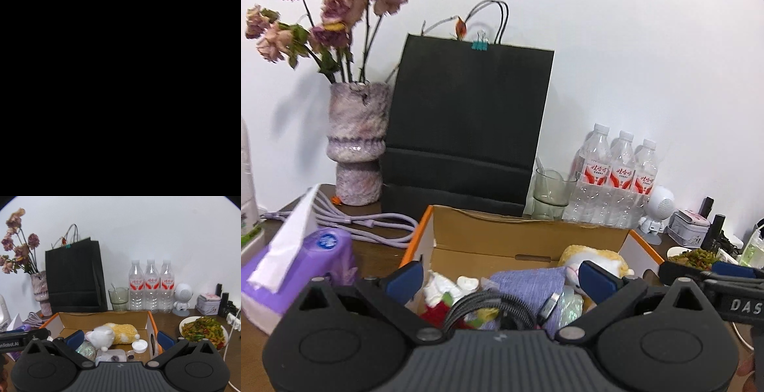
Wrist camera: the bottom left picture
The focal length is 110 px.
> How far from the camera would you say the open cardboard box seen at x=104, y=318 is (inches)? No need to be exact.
Somewhere near 14 inches.
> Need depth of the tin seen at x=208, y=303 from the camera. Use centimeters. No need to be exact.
That's 38 centimeters.
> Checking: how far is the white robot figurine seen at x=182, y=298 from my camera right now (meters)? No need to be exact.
About 0.41 meters from the camera.
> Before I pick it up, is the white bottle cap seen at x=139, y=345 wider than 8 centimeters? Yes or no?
no
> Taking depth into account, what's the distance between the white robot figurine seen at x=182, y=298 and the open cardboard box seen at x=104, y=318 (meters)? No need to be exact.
I'd say 0.32 meters.
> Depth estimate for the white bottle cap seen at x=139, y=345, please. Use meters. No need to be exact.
I'd say 0.28 meters.
